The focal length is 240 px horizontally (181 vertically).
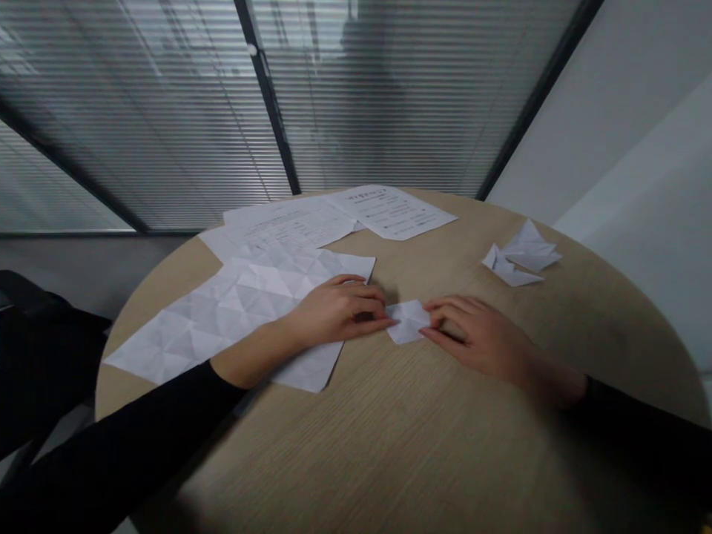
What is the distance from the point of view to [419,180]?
1.282m

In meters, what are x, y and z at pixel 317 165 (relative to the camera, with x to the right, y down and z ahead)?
(-0.191, -0.680, 1.200)

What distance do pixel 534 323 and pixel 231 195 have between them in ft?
5.196

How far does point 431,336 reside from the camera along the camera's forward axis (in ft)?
1.032

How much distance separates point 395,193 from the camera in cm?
65.0

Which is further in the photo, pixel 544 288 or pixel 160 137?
pixel 160 137

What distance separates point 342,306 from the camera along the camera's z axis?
281 mm

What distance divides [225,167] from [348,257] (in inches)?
47.80

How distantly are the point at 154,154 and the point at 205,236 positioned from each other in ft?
3.775

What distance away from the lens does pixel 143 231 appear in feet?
5.486

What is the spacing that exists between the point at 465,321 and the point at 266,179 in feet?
4.499

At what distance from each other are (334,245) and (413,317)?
0.244m

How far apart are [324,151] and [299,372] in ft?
4.086

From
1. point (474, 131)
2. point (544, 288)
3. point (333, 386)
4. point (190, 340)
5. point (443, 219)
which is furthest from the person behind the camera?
point (474, 131)

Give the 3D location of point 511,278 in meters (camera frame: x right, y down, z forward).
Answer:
(0.263, 0.026, 0.395)

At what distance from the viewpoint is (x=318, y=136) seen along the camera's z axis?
108.5 cm

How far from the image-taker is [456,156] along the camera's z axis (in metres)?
1.147

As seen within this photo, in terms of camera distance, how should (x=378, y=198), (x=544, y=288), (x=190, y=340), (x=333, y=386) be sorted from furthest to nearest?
(x=378, y=198)
(x=544, y=288)
(x=190, y=340)
(x=333, y=386)

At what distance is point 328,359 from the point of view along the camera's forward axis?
12.17 inches

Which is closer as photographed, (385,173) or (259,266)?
(259,266)

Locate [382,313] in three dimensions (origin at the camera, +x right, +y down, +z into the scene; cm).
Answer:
(3.6, 8.4, 32.2)

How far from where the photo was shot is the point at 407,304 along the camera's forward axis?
371 millimetres

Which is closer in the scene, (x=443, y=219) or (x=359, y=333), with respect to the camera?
(x=359, y=333)
